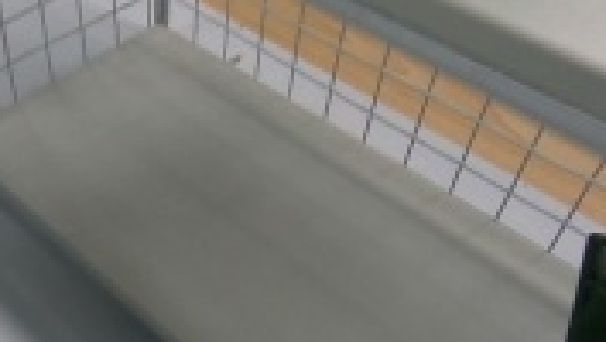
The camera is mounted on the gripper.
Q1. How far away does the surface at (234, 25) sit from the point where this was shot?
A1. 19.2 inches.

Q2. How far away does the pale board at (309, 271) sit from the point where this was shot?
A2. 13.2 inches.

Q3. How far away does the surface at (347, 169) sit from the point where this was shot?
A3. 15.1 inches.

Q4. How far away does the surface at (59, 224) sit from the point where this was shot?
A4. 13.2 inches.

